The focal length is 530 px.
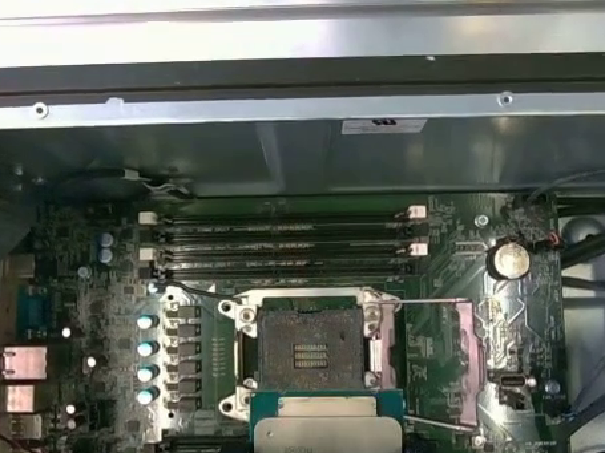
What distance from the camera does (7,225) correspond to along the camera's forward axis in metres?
0.24

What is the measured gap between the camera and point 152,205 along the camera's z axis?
0.997ft

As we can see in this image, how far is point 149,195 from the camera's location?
297 mm

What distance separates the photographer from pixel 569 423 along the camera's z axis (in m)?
0.26

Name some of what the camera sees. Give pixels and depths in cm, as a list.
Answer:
- cpu cover (474, 363): 29.2 cm
- motherboard (84, 335): 29.4 cm

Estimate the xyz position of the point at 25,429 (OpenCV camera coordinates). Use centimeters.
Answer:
(-14.9, 10.9, 27.2)

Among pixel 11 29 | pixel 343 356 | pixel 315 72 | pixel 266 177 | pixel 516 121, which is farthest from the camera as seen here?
pixel 11 29

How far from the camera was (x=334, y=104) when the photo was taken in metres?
0.16

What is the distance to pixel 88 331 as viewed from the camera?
29.5cm

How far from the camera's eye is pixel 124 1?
0.34 m

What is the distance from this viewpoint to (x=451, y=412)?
0.29 meters

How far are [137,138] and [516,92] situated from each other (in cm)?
14.0

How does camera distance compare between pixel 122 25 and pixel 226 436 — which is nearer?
pixel 226 436

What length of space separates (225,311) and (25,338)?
111mm

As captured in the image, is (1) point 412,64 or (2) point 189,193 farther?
(2) point 189,193

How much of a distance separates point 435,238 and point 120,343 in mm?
188

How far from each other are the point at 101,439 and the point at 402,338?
0.18m

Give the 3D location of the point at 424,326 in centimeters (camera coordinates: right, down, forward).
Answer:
(6.9, 5.6, 29.5)
